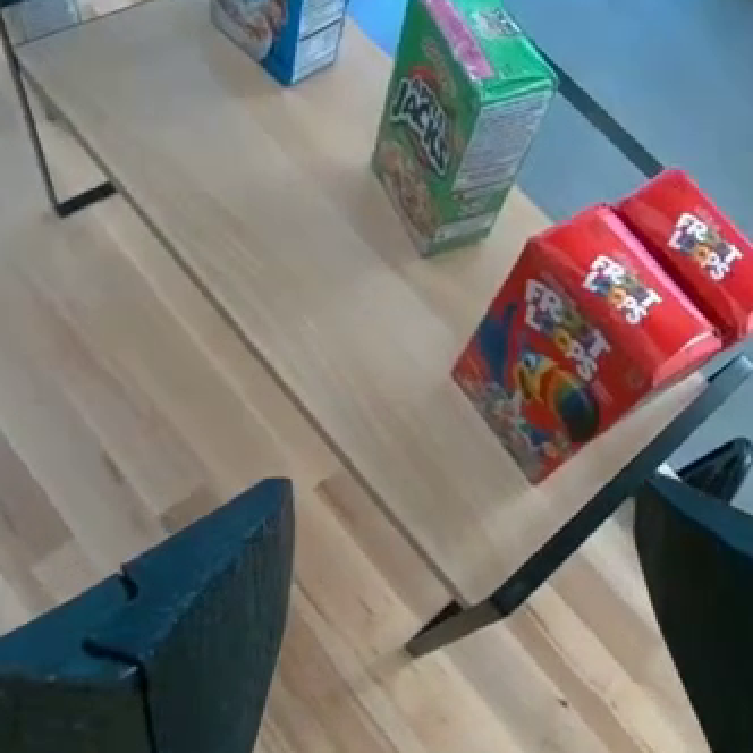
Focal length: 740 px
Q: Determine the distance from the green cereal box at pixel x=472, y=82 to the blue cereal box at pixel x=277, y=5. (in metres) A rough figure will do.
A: 0.16
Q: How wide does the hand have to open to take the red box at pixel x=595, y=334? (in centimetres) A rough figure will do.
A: 7
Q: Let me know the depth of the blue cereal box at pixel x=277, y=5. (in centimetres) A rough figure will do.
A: 41
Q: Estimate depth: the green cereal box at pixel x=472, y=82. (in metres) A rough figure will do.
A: 0.31
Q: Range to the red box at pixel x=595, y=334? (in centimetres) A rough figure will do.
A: 28
